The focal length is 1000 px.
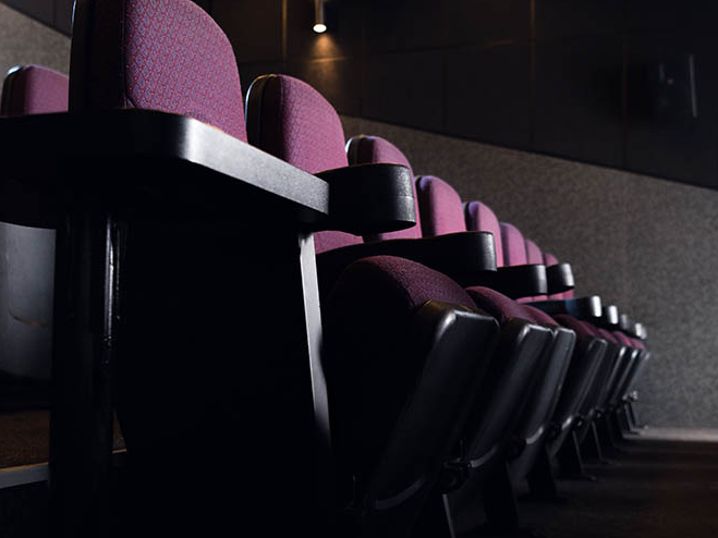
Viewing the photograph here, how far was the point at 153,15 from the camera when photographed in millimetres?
782

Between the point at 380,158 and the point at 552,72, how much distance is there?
407cm

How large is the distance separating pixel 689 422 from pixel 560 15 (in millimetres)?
2272

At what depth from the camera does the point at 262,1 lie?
591 centimetres

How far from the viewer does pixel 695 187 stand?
17.5 feet

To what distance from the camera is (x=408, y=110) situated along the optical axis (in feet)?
18.5

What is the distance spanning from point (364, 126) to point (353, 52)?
44cm

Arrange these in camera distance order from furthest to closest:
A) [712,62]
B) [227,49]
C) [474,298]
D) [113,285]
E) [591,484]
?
[712,62] > [591,484] > [474,298] > [227,49] > [113,285]

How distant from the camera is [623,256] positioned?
5451mm

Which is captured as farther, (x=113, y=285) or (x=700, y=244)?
(x=700, y=244)

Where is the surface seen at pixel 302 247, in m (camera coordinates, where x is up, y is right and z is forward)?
(0.02, -0.05, 0.93)

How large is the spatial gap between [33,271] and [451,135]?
162 inches

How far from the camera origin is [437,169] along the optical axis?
5601 mm

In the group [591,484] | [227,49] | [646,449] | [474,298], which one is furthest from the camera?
[646,449]

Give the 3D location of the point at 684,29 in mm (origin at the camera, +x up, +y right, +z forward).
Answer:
(1260, 1711, 5341)

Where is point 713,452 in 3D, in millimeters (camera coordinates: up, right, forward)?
(-727, 1402, 4063)

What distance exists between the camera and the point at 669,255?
540cm

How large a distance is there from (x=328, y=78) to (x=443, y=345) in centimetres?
487

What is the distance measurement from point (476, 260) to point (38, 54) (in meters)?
4.04

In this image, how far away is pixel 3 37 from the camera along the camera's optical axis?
4.52 metres

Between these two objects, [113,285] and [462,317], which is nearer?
[113,285]

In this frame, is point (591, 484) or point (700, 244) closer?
point (591, 484)

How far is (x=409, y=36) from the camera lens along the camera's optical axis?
5.67 m
